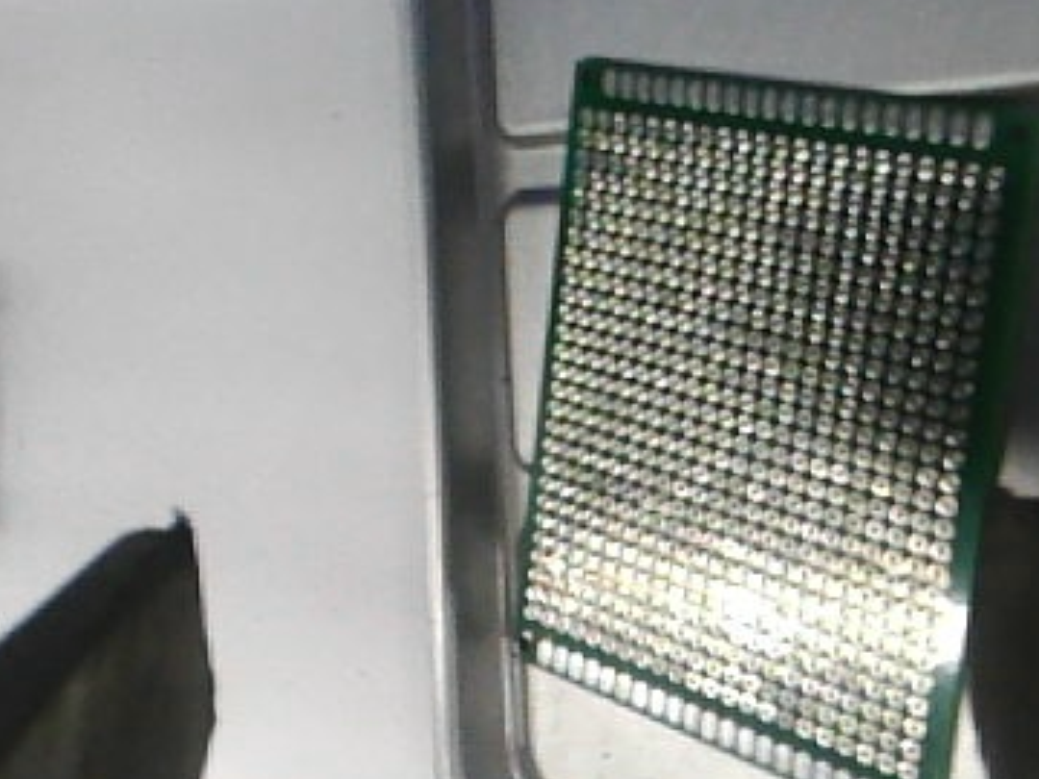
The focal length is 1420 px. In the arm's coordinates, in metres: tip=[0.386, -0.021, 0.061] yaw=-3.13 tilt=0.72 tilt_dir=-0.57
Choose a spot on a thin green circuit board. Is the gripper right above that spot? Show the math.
Thin green circuit board: at (783, 310)
Going straight down, the gripper lands at: (881, 516)
Gap right in the picture ≈ -0.012 m
Gap up in the picture ≈ 0.023 m
Picture right, in the arm's axes = (cos(yaw), sin(yaw)) = (cos(-3.13), sin(-3.13)) = (-1.000, -0.012)
Picture up, in the arm's axes = (-sin(yaw), cos(yaw)) = (0.012, -1.000)
Move = gap right × picture right + gap up × picture up = -0.012 × (-1.000, -0.012) + 0.023 × (0.012, -1.000) = (0.012, -0.023) m
Goal = tip + move = (0.386, -0.021) + (0.012, -0.023) = (0.398, -0.044) m
Length of the move = √(0.012² + (-0.023)²) = 0.026 m
Lined up (within 0.02 m)? 0.026 ≥ 0.02, so no
